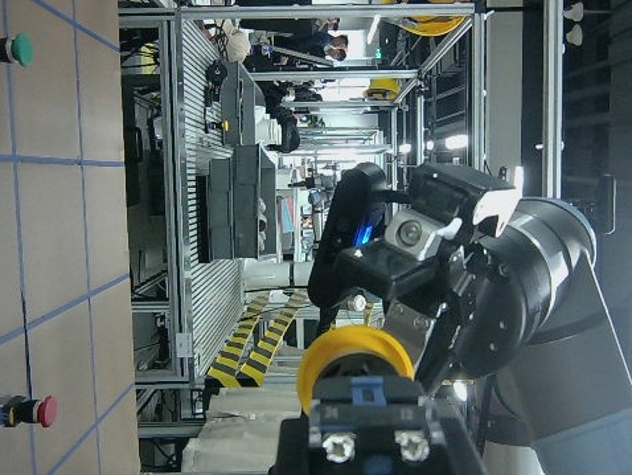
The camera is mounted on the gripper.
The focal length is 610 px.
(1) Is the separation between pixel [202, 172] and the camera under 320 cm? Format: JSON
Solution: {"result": true}
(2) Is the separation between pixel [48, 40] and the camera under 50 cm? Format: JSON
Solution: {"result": false}
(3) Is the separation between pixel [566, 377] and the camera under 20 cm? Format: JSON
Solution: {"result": false}
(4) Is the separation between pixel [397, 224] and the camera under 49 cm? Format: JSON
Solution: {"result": true}
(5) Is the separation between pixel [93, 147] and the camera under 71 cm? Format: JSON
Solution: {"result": false}
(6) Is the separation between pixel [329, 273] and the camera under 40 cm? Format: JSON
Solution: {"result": true}
